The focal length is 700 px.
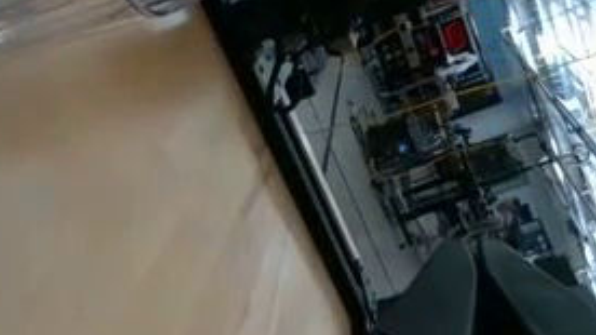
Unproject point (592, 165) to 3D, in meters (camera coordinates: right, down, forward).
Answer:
(1.938, -0.013, 4.411)

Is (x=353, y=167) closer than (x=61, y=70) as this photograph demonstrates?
No

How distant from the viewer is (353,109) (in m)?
4.285

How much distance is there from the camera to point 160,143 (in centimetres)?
51.2

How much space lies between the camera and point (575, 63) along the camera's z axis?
436.4 cm

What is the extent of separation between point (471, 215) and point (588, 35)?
138.7 centimetres

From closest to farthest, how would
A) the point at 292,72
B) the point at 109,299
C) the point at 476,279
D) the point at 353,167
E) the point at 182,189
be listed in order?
the point at 476,279, the point at 109,299, the point at 182,189, the point at 292,72, the point at 353,167

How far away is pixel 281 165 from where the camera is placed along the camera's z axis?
0.788 meters

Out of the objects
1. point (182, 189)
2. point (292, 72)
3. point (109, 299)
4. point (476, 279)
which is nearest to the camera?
point (476, 279)

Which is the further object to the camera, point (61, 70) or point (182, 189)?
point (182, 189)

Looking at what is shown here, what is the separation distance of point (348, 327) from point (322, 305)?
8.4 centimetres

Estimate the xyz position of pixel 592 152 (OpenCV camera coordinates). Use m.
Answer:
(1.936, -0.098, 4.406)

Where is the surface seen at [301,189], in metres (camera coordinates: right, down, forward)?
(0.007, 0.024, 0.800)

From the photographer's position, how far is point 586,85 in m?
4.367

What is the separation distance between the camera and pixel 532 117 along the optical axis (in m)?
4.365

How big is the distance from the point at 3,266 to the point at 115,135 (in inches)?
5.92

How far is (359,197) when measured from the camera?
13.760 ft

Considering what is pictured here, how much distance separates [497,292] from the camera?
8.4 cm

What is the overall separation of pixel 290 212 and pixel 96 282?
400mm

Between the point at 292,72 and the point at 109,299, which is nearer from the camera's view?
the point at 109,299

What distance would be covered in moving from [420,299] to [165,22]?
1.822 ft

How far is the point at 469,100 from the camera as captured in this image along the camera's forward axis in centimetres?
433.7

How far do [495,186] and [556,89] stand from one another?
29.64 inches
